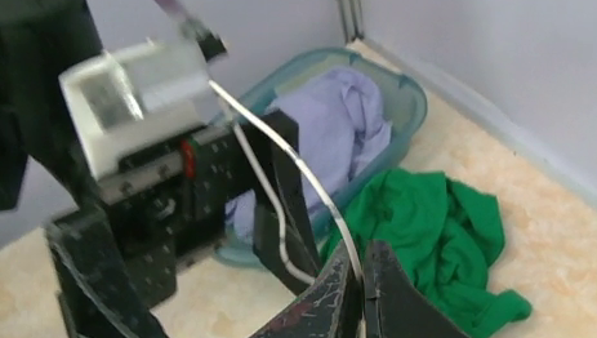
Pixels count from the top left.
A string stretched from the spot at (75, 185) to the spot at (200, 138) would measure 3 inches.
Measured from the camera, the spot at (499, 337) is 24 inches away.
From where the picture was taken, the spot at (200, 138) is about 11 inches away.
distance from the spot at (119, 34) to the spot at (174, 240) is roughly 23 inches
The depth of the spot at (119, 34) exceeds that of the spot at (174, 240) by 20 inches.
